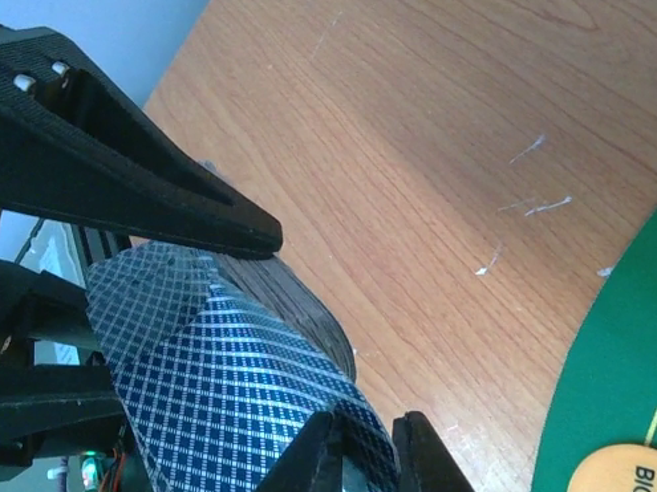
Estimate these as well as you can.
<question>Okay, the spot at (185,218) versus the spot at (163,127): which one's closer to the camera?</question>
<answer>The spot at (185,218)</answer>
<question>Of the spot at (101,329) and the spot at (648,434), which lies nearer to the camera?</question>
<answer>The spot at (101,329)</answer>
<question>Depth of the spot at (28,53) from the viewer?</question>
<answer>11.6 cm</answer>
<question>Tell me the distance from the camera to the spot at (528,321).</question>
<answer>21.5 cm</answer>
